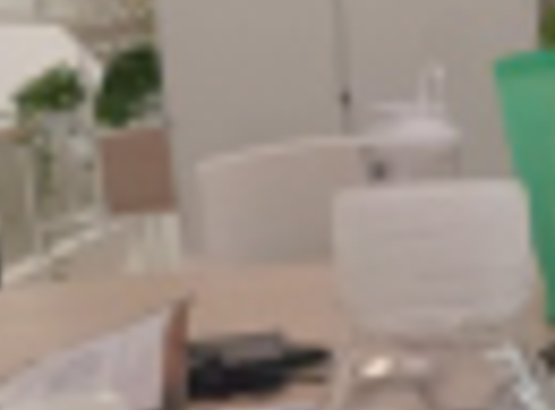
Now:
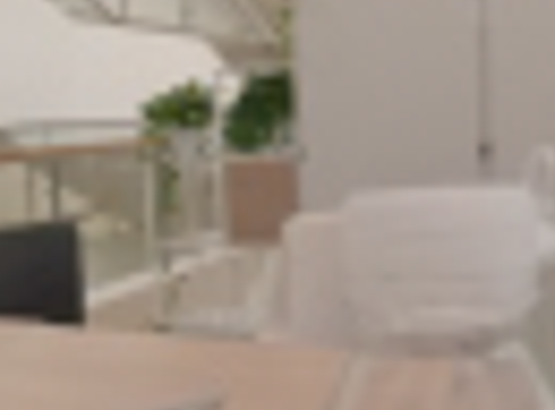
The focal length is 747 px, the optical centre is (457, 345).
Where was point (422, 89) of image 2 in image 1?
[282, 46]
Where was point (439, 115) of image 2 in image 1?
[300, 69]
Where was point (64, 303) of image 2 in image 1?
out of view
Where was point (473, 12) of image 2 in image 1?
out of view
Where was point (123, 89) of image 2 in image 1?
out of view
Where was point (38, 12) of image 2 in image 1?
out of view
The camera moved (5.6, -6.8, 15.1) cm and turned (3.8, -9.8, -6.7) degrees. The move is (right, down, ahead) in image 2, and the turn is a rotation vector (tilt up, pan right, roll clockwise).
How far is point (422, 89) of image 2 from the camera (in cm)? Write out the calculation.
Match in image 1: (282, 46)
Lens distortion: too large to triangulate
Depth by eye ≈ 277.2 cm
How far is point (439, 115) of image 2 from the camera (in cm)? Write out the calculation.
Match in image 1: (300, 69)
Lens distortion: too large to triangulate
Depth by eye ≈ 278.5 cm
